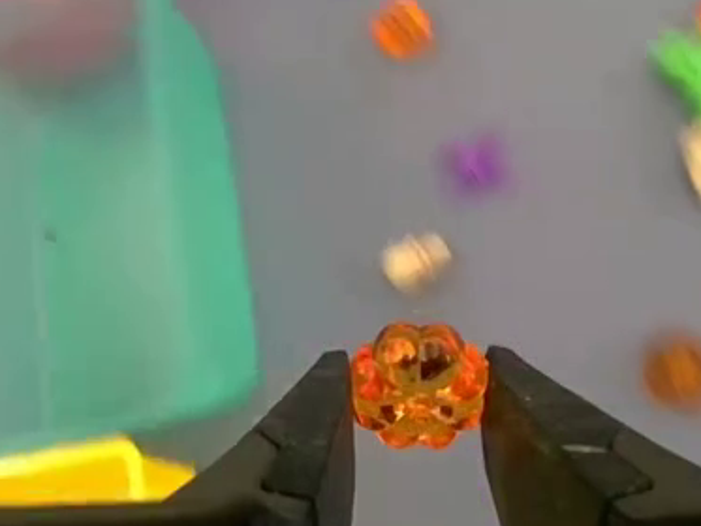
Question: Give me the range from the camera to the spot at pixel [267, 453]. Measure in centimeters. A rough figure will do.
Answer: About 7 cm.

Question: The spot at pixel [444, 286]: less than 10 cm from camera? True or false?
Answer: false

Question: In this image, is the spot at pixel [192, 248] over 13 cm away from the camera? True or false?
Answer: true

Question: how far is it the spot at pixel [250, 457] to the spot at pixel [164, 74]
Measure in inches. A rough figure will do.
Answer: That's roughly 7 in.

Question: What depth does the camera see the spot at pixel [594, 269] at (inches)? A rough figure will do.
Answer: The camera is 9 in from the spot at pixel [594, 269].

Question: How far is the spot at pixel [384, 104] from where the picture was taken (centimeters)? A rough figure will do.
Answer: It's 26 cm away.

